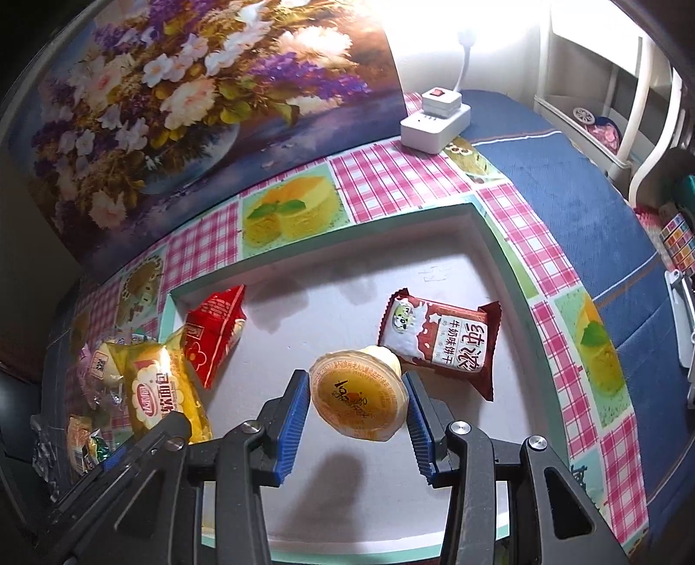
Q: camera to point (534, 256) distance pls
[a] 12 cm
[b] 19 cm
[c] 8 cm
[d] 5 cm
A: [b]
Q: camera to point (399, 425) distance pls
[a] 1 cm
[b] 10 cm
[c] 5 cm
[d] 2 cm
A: [b]
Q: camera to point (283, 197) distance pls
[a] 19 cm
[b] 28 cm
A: [b]
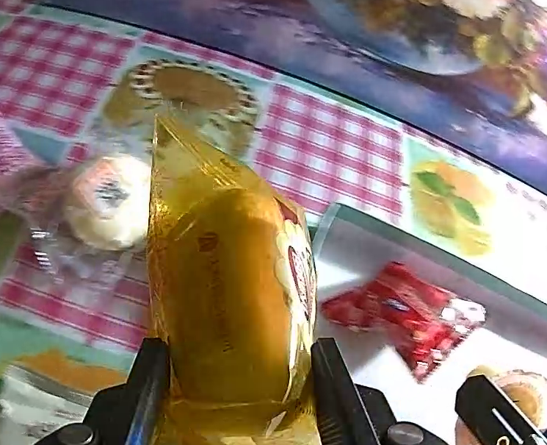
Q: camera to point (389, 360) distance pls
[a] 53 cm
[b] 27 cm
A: [b]
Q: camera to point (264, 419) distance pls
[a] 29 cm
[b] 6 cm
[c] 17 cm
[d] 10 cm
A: [d]
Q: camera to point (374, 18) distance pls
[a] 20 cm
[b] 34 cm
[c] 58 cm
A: [b]
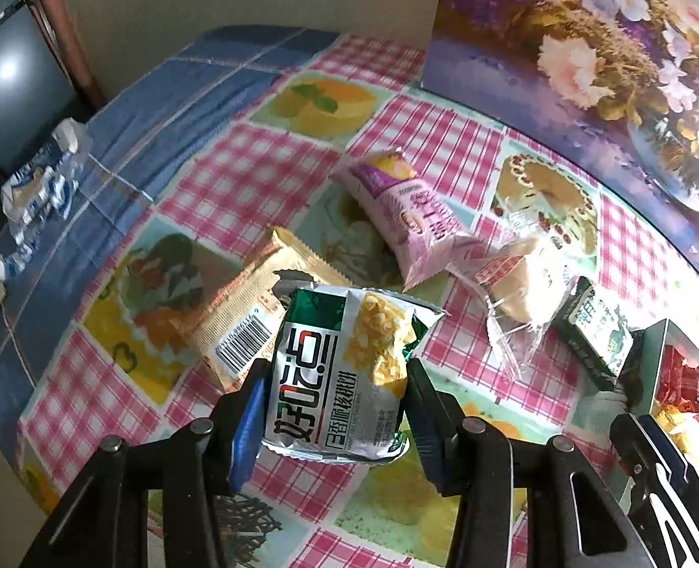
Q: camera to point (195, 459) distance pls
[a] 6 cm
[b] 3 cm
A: [a]
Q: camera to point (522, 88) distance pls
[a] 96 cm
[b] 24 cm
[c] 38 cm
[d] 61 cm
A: [b]
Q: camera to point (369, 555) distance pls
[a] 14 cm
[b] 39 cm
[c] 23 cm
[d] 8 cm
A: [a]
